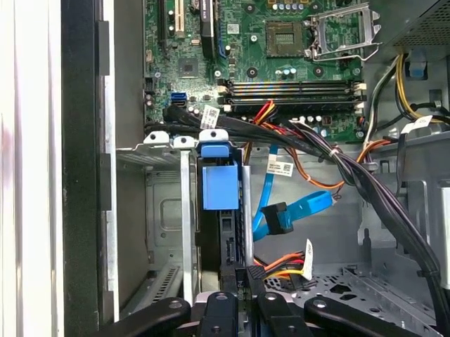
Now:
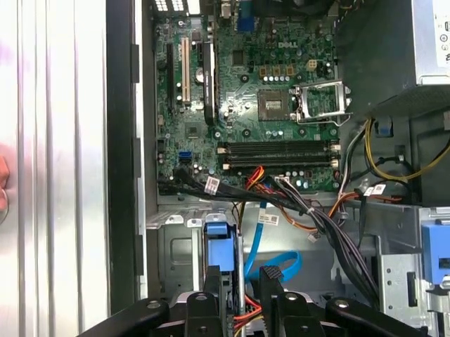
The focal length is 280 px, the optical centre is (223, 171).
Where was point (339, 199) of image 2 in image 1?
[366, 148]
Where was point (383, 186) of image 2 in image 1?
[429, 117]
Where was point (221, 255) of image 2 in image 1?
[220, 187]
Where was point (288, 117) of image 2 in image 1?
[302, 54]
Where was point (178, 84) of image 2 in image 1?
[171, 12]
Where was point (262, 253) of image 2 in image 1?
hidden
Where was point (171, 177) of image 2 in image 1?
[162, 122]
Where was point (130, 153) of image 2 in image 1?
[93, 37]
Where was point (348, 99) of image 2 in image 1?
[376, 26]
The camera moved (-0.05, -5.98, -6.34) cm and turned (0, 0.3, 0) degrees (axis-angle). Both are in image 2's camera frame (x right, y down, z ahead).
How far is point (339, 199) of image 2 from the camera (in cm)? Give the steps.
In image 1: (366, 148)
Lens distortion: small
Without the rotation = (366, 148) rotated by (0, -0.3, 0) degrees = (364, 148)
Disparity in y = 148 − 199 = -51 px
Pixels from centre = 148 − 171 = -23 px
Depth = (focal length × move down − pixels from centre × move ahead) / disparity = (280 × (-5.98) − (-23) × (-6.34)) / (-51) = (-1674.4 − 145.82) / (-51) = -1820.22 / (-51) = 35.7 cm
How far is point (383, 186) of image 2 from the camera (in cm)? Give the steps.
In image 1: (429, 117)
Lens distortion: small
Without the rotation = (429, 117) rotated by (0, -0.3, 0) degrees = (427, 117)
Disparity in y = 117 − 186 = -69 px
Pixels from centre = 117 − 171 = -54 px
Depth = (focal length × move down − pixels from centre × move ahead) / disparity = (280 × (-5.98) − (-54) × (-6.34)) / (-69) = (-1674.4 − 342.36) / (-69) = -2016.76 / (-69) = 29.2 cm
